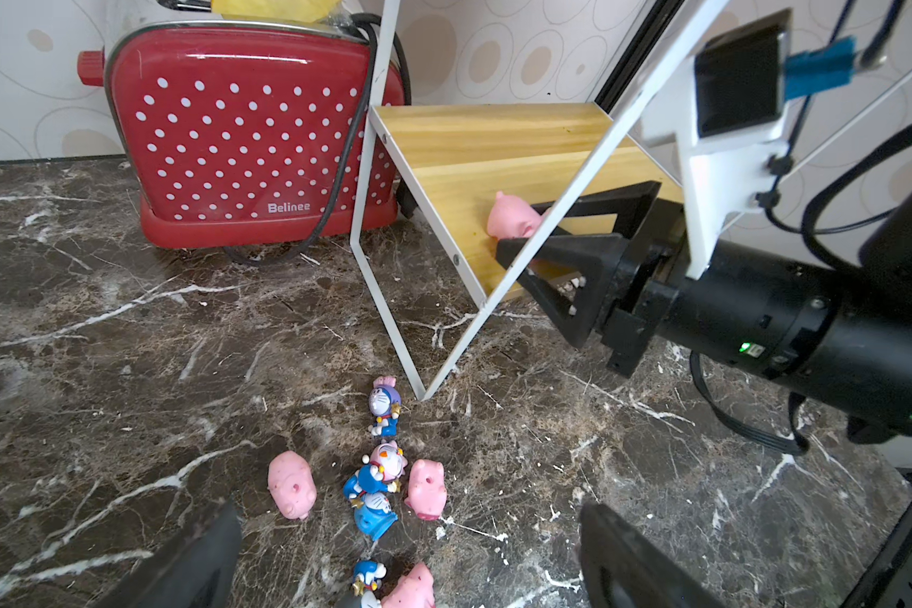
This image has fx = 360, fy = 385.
Q: L/R offset to the small glossy pink plastic pig located at (426, 488) from the tips? A rough figure will do.
A: 16 millimeters right
Q: pointing at the red toaster located at (235, 98): required horizontal and vertical move
A rough figure will do.
A: 134 millimeters left, 106 millimeters up
Q: The small glossy pink plastic pig located at (426, 488): how far in front of the fingers, along the direction the hand points? A rough figure will do.
A: 139 millimeters
Q: What's the approach distance from the fingertips to the red toaster located at (235, 98)? A rough figure will do.
A: 260 millimeters
